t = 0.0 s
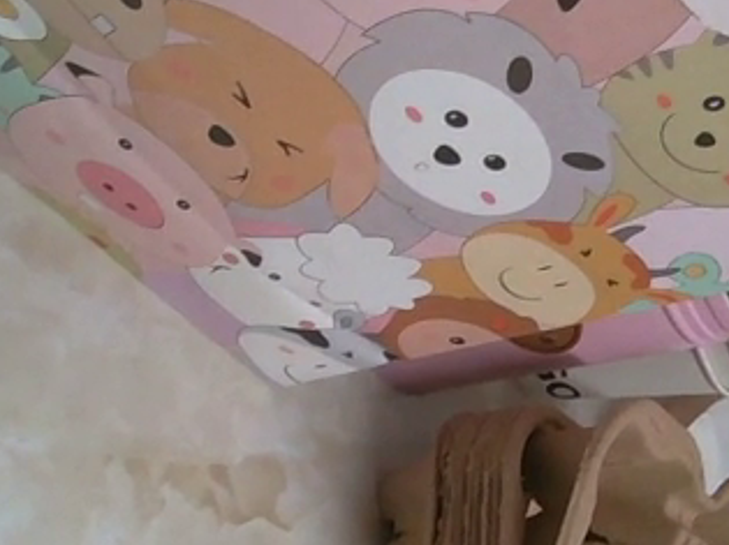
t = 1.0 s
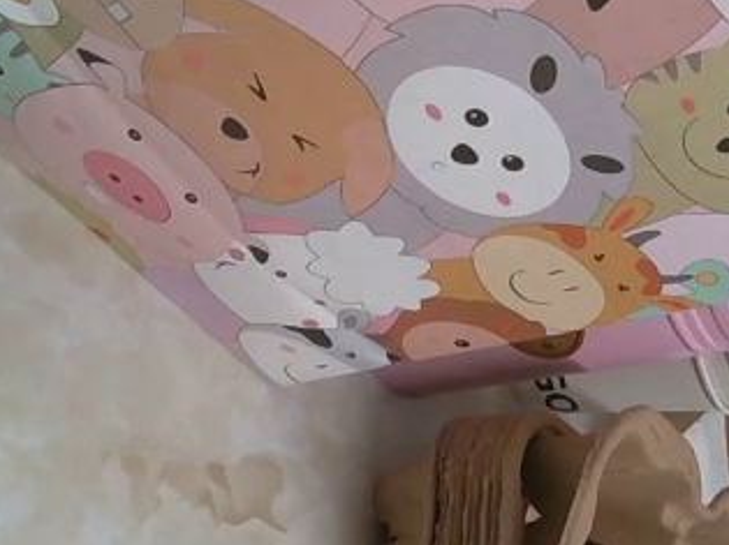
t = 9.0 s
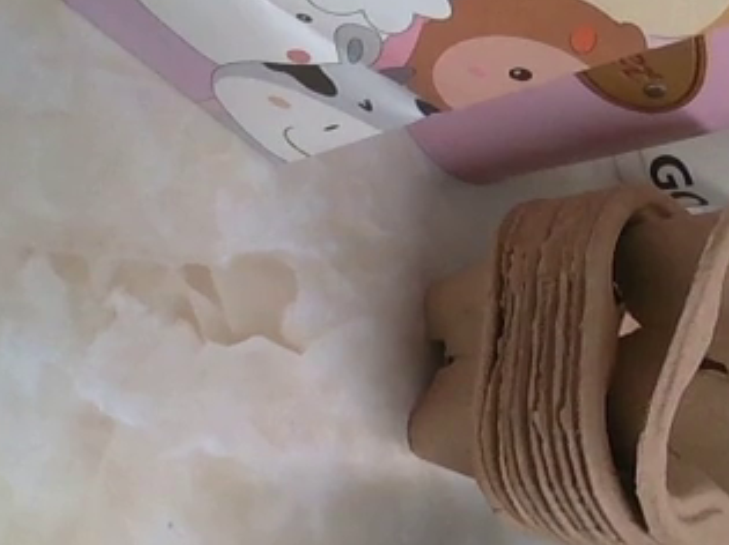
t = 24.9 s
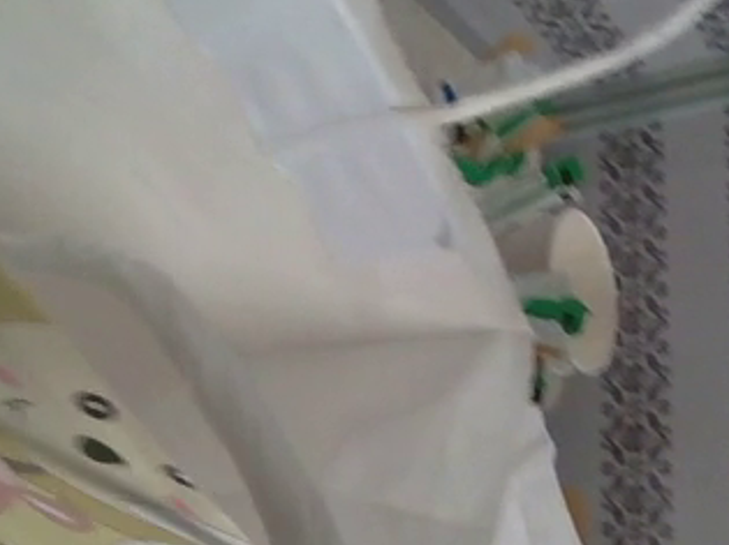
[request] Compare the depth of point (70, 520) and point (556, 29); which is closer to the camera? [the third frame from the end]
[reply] point (556, 29)
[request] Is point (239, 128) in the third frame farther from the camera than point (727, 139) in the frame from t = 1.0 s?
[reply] Yes
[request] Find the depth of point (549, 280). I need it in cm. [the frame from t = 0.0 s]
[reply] 25.6
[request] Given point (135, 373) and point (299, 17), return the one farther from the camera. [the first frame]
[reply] point (135, 373)
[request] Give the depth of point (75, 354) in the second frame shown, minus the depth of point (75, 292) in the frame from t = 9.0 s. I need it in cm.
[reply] 6.4
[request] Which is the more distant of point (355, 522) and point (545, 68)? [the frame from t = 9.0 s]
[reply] point (355, 522)
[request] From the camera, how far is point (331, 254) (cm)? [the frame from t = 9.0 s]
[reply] 27.7
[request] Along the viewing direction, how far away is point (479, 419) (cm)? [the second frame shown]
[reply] 35.4
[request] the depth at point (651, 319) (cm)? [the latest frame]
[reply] 90.1
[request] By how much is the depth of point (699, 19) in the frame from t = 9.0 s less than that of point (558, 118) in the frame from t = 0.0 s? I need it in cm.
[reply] 3.0
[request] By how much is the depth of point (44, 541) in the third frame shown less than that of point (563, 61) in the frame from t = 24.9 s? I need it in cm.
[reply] 73.5
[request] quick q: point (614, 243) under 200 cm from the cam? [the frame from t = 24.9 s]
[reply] Yes
